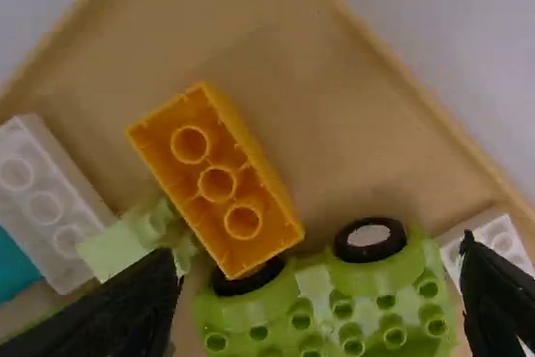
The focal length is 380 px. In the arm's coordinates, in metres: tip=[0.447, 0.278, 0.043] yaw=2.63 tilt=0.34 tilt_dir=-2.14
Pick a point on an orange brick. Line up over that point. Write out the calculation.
Orange brick: pixel (194, 143)
Spot straight below the gripper: (316, 195)
Offset right in the picture ≈ -0.042 m
Offset up in the picture ≈ 0.024 m
Picture right, in the arm's axes = (cos(yaw), sin(yaw)) = (cos(2.63), sin(2.63)) = (-0.872, 0.490)
Picture up, in the arm's axes = (-sin(yaw), cos(yaw)) = (-0.490, -0.872)
Move = offset right * picture right + offset up * picture up = -0.042 * (-0.872, 0.490) + 0.024 * (-0.490, -0.872) = (0.025, -0.042) m
Goal = tip + move = (0.447, 0.278) + (0.025, -0.042) = (0.472, 0.236) m
Distance to move = sqrt(0.025^2 + (-0.042)^2) = 0.049 m
Lined up before the move (within 0.02 m)? 0.049 >= 0.02, so no
